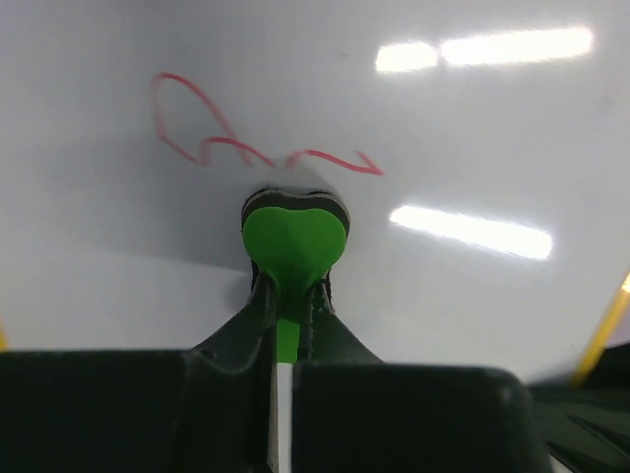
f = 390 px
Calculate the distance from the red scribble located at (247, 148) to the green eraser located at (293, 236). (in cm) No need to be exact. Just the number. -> 4
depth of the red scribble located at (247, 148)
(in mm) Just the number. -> 140
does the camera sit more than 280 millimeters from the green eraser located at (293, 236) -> No.
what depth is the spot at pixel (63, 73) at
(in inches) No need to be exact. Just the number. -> 5
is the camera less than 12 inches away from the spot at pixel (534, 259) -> Yes.
